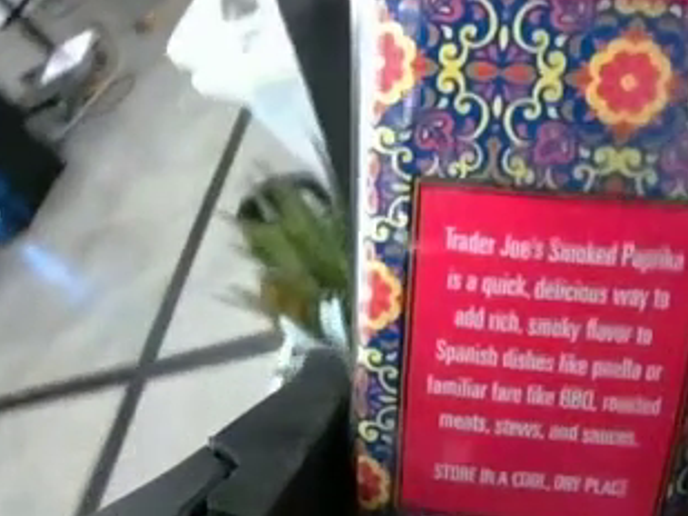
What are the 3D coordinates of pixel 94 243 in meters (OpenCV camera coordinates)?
(-0.864, -0.050, 2.648)

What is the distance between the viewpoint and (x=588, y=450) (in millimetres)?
74

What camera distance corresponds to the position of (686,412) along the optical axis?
0.235 feet

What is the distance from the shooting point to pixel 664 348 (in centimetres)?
7.0

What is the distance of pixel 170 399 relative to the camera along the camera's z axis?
5.975 ft

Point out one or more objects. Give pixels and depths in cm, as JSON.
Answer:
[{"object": "red-lidded smoked paprika tin", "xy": [566, 259], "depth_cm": 6.9}]

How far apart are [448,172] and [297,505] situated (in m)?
0.035

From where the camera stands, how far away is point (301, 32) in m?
0.100

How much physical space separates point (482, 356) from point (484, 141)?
2.2 centimetres

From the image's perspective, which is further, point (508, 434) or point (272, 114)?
point (272, 114)

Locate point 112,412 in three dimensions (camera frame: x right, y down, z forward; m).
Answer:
(-0.586, 0.398, 1.924)

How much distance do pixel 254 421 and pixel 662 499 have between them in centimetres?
4.6

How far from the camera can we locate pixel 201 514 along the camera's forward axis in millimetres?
62

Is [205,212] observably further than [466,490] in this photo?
Yes

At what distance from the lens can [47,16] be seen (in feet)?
12.940

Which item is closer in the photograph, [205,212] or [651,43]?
[651,43]

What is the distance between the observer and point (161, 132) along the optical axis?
298.3 cm
